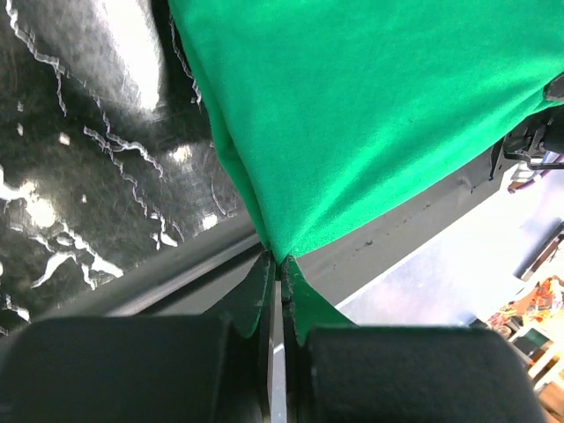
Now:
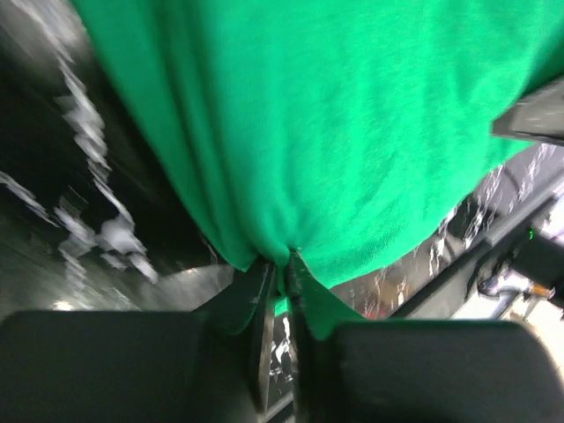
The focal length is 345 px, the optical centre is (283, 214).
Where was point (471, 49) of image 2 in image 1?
out of view
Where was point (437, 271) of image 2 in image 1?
hidden
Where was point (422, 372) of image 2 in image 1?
on the gripper
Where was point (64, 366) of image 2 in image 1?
on the gripper
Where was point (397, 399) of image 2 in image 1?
on the gripper
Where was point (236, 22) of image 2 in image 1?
out of view
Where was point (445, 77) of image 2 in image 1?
out of view
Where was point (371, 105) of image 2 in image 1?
out of view
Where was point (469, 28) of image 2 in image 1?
out of view
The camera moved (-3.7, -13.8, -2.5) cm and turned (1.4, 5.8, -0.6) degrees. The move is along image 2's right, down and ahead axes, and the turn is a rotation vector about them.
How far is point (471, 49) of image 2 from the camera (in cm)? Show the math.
Match in image 1: out of view, so can't triangulate
Estimated depth: about 15.6 cm
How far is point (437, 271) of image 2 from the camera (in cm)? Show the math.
Match in image 1: hidden, so can't triangulate
Estimated depth: about 33.0 cm
